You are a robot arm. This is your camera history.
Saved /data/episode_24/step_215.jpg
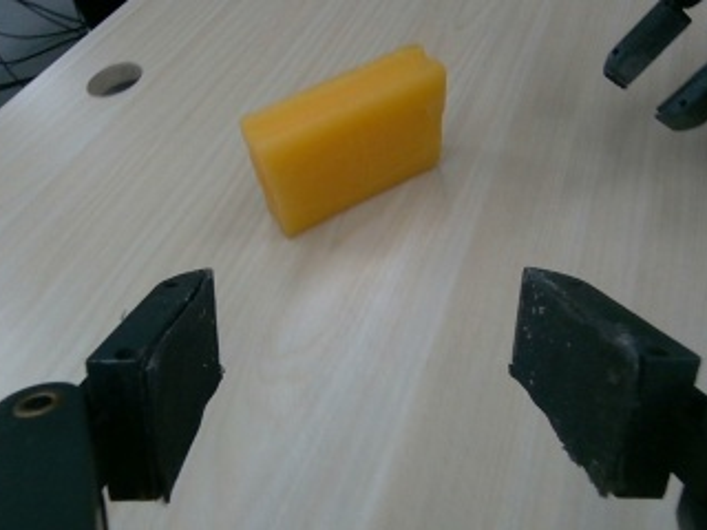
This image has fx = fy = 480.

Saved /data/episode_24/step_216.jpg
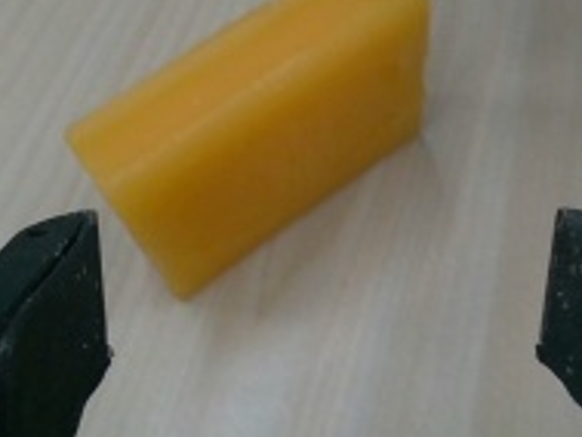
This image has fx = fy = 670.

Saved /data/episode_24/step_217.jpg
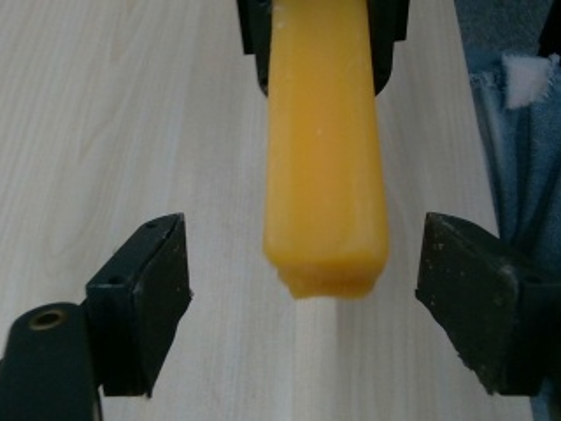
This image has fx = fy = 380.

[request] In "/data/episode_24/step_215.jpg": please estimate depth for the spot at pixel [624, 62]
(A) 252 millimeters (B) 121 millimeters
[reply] A
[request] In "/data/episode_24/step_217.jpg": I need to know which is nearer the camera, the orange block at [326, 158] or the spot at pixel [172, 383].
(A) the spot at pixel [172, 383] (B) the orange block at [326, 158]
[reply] B
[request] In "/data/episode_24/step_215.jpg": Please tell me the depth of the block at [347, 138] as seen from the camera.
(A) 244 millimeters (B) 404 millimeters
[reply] A
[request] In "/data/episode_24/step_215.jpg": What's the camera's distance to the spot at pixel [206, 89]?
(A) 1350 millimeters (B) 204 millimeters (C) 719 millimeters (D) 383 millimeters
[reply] D
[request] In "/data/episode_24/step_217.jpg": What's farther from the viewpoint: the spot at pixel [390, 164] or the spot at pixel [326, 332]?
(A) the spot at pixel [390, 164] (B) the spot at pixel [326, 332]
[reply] A
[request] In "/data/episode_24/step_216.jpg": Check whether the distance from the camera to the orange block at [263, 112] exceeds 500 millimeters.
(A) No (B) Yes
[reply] A
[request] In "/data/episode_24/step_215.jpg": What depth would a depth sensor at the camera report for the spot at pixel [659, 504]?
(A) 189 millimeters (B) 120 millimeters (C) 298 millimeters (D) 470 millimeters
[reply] A
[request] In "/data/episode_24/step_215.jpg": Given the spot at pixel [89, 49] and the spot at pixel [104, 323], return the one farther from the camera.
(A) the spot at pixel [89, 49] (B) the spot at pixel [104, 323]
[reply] A
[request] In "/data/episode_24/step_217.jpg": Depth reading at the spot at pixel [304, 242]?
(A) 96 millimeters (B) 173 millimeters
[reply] A
